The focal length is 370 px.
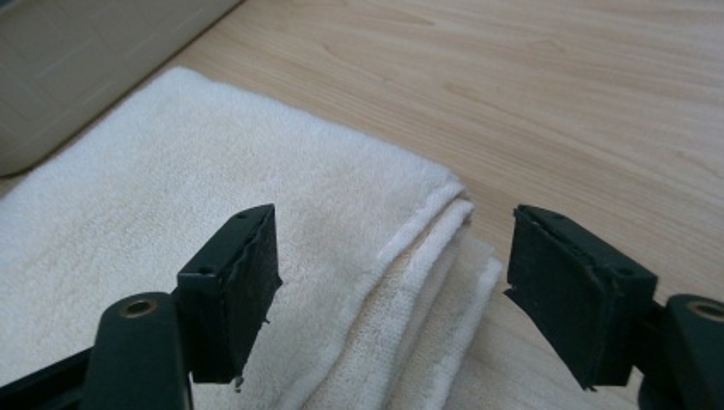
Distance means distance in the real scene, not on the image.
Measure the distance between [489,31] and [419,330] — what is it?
8.07 inches

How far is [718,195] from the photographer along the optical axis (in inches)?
6.12

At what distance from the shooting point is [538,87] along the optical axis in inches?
8.03

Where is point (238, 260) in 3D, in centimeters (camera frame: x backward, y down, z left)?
(-7.1, 1.1, 2.4)

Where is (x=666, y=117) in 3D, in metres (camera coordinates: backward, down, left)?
(-0.181, -0.043, -0.150)

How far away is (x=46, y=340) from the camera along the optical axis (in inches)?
3.66

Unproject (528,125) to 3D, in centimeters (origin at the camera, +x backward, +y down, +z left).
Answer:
(-19.0, -4.1, -8.6)

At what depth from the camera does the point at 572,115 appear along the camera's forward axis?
190 mm

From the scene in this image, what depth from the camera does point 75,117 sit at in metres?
0.23

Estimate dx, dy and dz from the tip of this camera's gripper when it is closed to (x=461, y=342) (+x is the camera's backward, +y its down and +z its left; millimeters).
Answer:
(-4, 37, -23)

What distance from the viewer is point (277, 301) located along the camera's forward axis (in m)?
0.11

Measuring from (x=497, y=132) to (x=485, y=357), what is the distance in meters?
0.11

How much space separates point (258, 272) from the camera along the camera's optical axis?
80mm

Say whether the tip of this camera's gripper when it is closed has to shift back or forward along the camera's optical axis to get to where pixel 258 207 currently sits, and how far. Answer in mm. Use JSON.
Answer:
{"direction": "back", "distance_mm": 21}

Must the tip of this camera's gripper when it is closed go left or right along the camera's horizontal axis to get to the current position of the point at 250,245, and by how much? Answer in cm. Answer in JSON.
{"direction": "left", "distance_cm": 3.2}

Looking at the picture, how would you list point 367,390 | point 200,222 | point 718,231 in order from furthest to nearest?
point 718,231 > point 200,222 > point 367,390

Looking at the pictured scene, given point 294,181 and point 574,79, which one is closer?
point 294,181

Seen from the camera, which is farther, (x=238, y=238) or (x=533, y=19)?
(x=533, y=19)

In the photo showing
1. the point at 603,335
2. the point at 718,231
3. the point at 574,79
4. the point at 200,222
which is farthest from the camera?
the point at 574,79

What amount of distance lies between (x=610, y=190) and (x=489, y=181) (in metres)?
0.05

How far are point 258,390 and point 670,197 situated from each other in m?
0.18

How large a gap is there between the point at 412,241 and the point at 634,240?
0.10 meters

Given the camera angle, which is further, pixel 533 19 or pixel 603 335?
pixel 533 19

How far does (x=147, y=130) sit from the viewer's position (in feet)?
0.45

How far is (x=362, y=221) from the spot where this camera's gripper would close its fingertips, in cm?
0.9

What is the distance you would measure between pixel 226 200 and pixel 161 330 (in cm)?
7.5

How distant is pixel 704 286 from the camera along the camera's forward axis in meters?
0.14
